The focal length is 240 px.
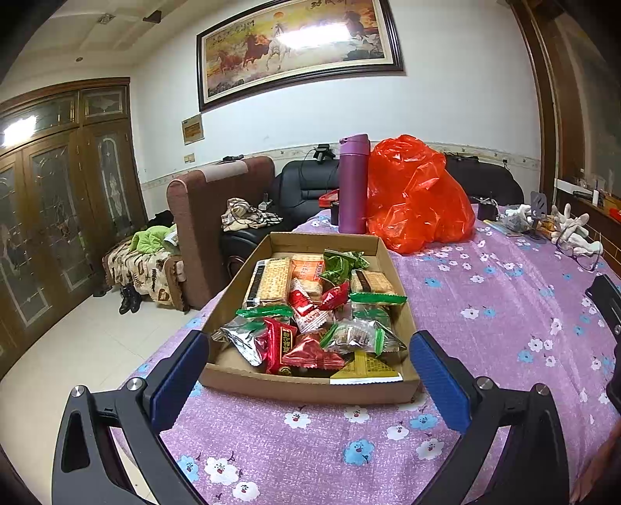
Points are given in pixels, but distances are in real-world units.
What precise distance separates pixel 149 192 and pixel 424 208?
3327mm

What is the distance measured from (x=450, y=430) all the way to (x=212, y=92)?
2.635 metres

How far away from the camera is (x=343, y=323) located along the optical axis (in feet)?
0.668

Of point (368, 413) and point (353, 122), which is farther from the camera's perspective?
point (353, 122)

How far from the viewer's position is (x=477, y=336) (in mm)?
219

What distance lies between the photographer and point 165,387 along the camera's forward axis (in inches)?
2.46

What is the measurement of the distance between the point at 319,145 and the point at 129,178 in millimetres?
2516

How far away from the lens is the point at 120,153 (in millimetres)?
2092

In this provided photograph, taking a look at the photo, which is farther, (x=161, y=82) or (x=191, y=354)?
(x=161, y=82)

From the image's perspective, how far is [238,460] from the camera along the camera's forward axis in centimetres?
12.4

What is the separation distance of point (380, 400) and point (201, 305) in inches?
62.53

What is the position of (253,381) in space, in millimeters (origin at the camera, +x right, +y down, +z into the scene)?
(-45, 95, 170)

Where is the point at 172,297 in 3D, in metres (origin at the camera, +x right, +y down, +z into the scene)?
(-1.000, 0.260, 1.521)

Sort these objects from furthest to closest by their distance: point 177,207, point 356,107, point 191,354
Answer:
point 356,107 > point 177,207 > point 191,354

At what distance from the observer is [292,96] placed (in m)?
1.613

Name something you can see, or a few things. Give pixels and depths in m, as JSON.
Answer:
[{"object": "brown armchair", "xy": [217, 202], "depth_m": 1.353}]

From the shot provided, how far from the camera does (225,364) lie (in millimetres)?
219

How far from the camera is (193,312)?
155.4 centimetres
